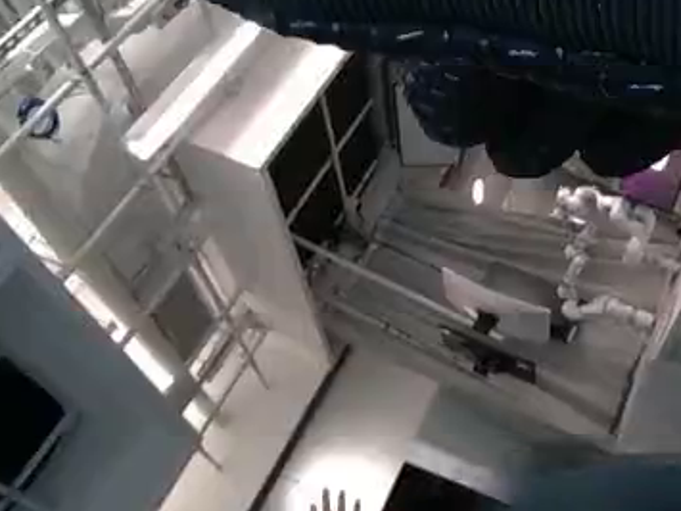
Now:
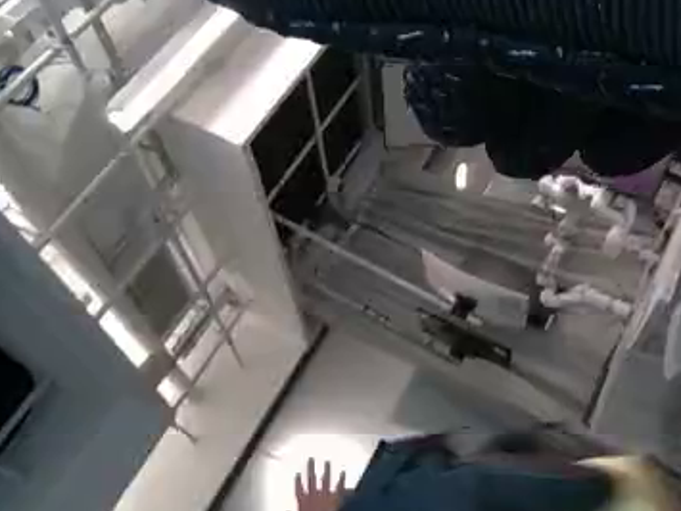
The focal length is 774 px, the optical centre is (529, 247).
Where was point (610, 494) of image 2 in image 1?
moved
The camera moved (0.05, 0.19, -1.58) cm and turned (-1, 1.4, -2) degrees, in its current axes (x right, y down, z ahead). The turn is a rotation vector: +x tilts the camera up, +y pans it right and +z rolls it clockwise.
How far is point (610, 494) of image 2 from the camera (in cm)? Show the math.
In image 1: it moved, so can't triangulate
Depth by eye ≈ 18.7 cm
